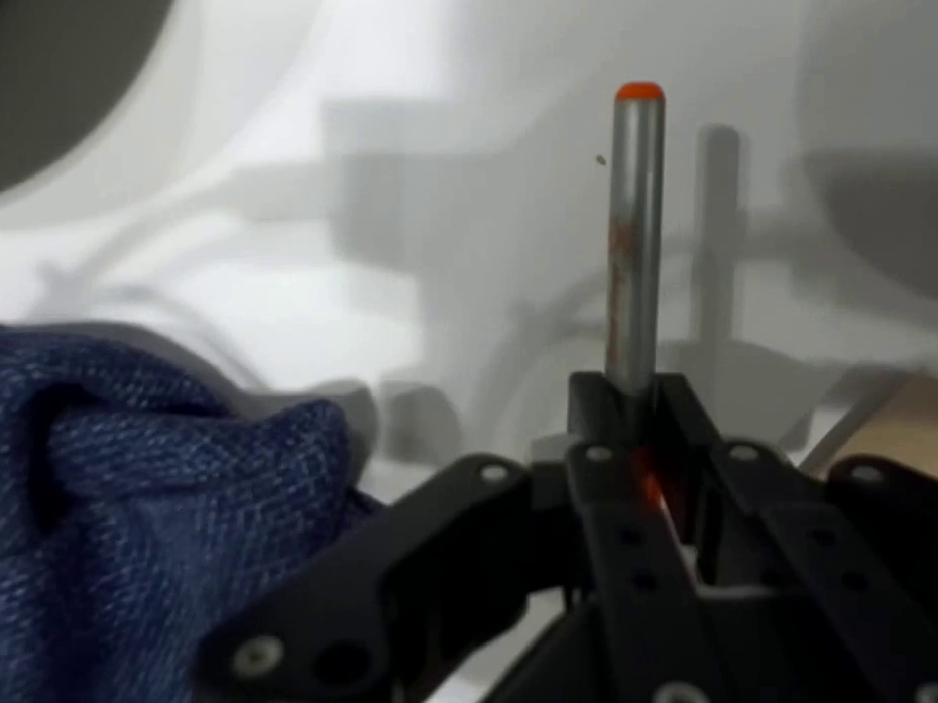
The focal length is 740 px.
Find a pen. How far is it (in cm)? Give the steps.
Location: (633, 240)
Endpoints: (628, 394), (640, 83)
Span in pixels = √((640 − 628)² + (394 − 83)²) = 311 px
Physical span ≈ 6.4 cm
Distance from the camera = focal length × physical span ÷ span in pixels = 740 × 6.4 ÷ 311 = 15.2 cm
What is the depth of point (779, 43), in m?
0.208
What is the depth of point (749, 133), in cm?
21.7
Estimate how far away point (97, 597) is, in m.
0.211
